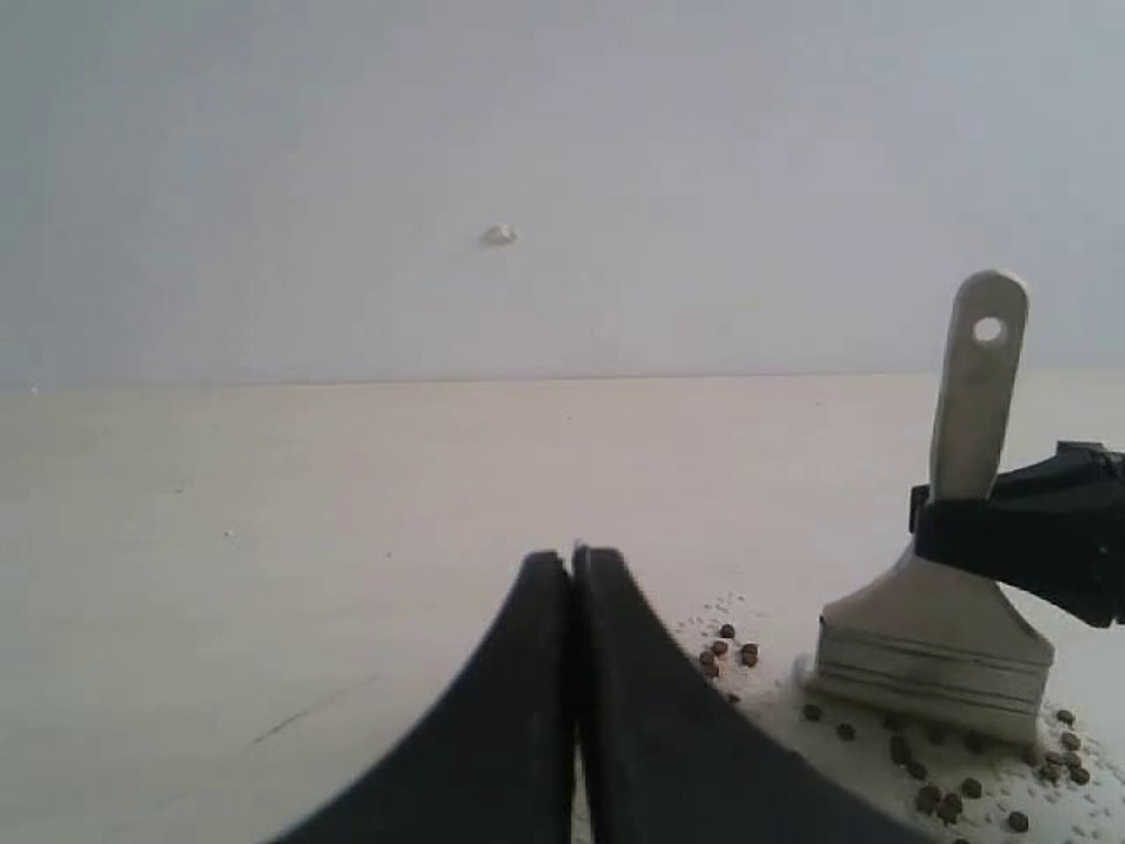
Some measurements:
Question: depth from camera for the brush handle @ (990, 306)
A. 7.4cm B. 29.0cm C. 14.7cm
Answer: B.

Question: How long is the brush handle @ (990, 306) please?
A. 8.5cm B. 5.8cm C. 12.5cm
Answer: A.

